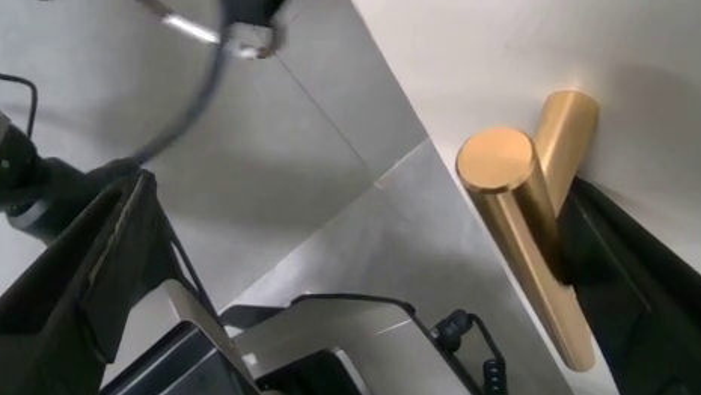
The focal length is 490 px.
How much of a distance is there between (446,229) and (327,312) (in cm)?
30.3

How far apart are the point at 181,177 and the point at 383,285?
1.274 feet

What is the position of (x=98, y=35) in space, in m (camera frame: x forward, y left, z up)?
(0.529, 0.281, 0.181)

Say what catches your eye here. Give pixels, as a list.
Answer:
- gold handle (532, 235)

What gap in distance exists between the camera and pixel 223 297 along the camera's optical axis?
3.178ft

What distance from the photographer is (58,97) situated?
1.849 ft

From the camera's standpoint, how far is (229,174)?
760mm

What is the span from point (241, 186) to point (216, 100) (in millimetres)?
166

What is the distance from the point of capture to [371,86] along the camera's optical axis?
755mm

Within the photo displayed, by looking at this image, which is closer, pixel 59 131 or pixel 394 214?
pixel 59 131

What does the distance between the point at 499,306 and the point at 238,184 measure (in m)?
0.444

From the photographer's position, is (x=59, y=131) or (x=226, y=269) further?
(x=226, y=269)

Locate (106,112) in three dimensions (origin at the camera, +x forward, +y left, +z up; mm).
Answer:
(601, 309, 108)

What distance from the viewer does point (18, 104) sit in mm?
551

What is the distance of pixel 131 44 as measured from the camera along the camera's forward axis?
551 mm

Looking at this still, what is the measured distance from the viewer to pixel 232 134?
0.711 metres

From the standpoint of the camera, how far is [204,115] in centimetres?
66.8
